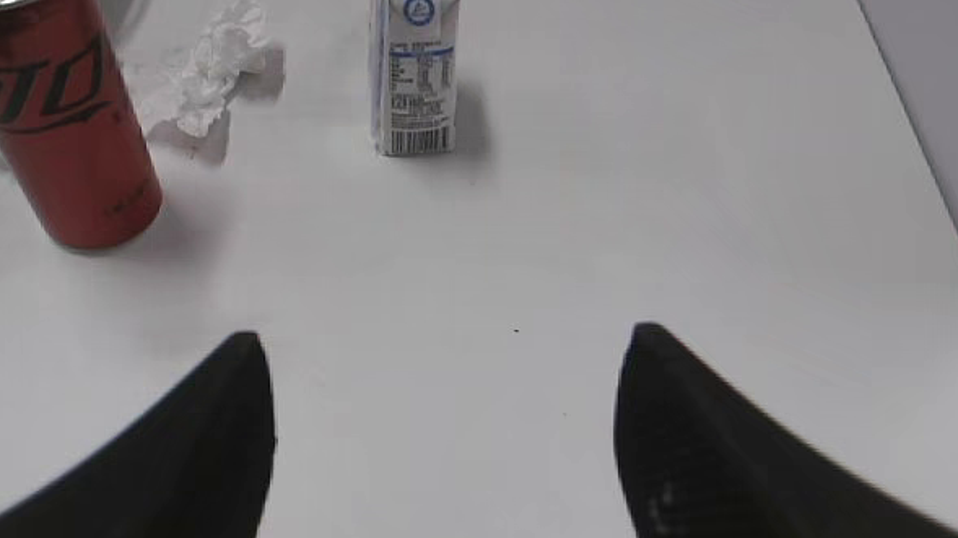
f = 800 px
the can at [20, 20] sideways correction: left 14 cm
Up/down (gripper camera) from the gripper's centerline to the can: up
